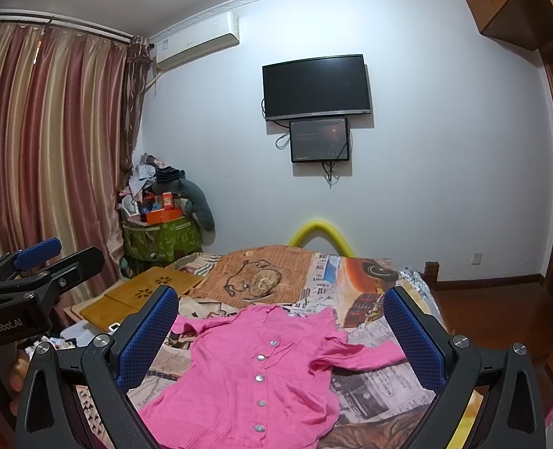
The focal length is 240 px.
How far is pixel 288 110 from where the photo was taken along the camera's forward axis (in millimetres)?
1535

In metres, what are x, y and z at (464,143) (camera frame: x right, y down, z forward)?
(1.295, -0.555, 1.252)

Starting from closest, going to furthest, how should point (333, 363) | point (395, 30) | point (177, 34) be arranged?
point (333, 363), point (395, 30), point (177, 34)

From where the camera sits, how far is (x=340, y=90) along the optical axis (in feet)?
4.561

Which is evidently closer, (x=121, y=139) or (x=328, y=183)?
(x=328, y=183)

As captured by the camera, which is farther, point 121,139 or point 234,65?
point 121,139

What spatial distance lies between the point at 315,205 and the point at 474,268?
1361 mm

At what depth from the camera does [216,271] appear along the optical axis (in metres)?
1.006

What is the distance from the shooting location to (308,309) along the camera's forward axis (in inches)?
24.59

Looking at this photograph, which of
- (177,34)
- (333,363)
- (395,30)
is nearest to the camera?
(333,363)

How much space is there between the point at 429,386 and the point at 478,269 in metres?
2.025

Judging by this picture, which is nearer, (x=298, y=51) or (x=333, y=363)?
(x=333, y=363)

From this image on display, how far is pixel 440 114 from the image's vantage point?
1.267 m

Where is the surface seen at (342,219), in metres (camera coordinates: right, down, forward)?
(0.463, -0.032, 1.670)

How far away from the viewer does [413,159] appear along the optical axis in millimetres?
1412

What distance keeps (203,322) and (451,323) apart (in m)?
1.493

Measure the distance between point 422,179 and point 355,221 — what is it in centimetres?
56.6

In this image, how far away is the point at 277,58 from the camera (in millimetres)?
1526

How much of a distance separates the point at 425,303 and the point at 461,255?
120.7 cm

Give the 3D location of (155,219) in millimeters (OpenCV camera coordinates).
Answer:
(-887, -35, 1641)

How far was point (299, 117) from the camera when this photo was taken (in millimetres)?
1530

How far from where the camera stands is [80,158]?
4.571ft

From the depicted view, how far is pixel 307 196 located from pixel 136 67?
2077mm
